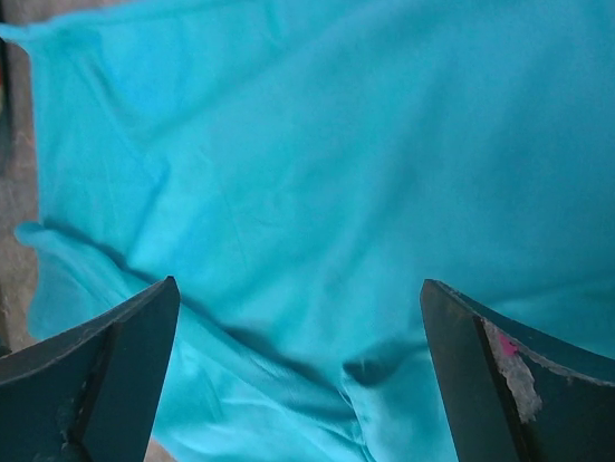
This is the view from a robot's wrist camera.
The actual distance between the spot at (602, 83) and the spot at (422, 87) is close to 6 centimeters.
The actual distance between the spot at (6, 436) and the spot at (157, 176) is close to 24 centimeters.
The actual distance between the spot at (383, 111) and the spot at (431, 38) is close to 3 centimeters.
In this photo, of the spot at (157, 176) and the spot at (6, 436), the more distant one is the spot at (157, 176).
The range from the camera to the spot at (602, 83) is 14 centimeters.
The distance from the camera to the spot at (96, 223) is 35 centimeters.
